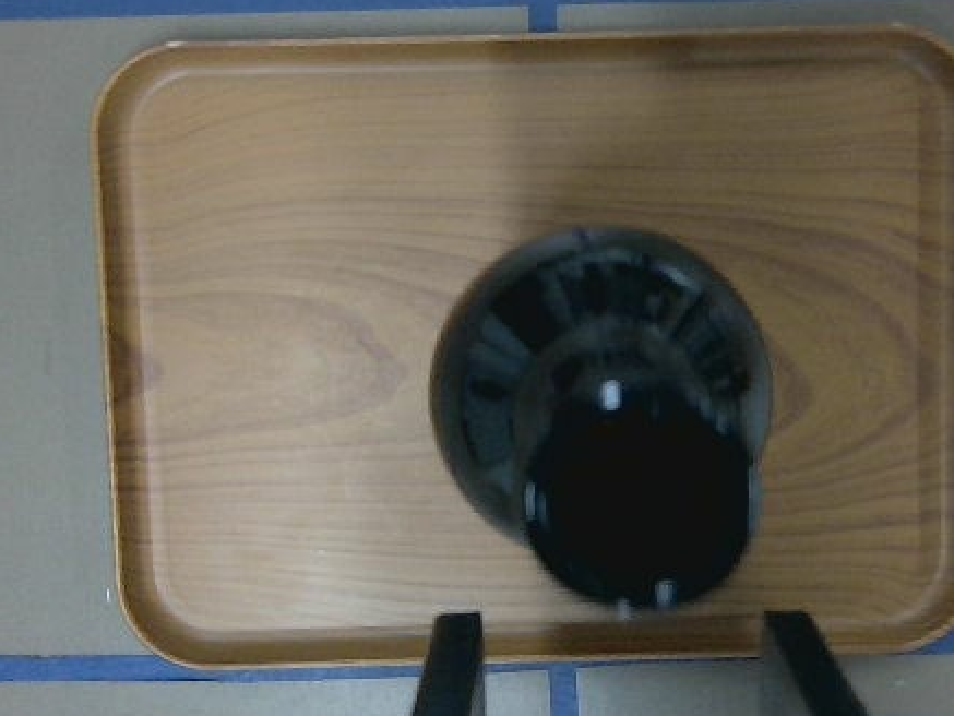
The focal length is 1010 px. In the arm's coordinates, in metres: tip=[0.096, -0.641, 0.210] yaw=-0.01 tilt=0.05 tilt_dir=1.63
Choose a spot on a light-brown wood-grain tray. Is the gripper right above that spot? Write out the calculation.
Light-brown wood-grain tray: at (306, 197)
Going straight down, the gripper lands at: (579, 432)
Gap right in the image ≈ -0.097 m
Gap up in the image ≈ 0.087 m
Image right, in the arm's axes = (cos(yaw), sin(yaw)) = (cos(-0.01), sin(-0.01)) = (1.000, -0.010)
Image up, in the arm's axes = (-sin(yaw), cos(yaw)) = (0.010, 1.000)
Move = gap right × image right + gap up × image up = -0.097 × (1.000, -0.010) + 0.087 × (0.010, 1.000) = (-0.096, 0.088) m
New position = tip + move = (0.096, -0.641) + (-0.096, 0.088) = (0.000, -0.553) m
Distance to move = √((-0.096)² + 0.088²) = 0.130 m
Lined up (within 0.02 m)? 0.130 ≥ 0.02, so no
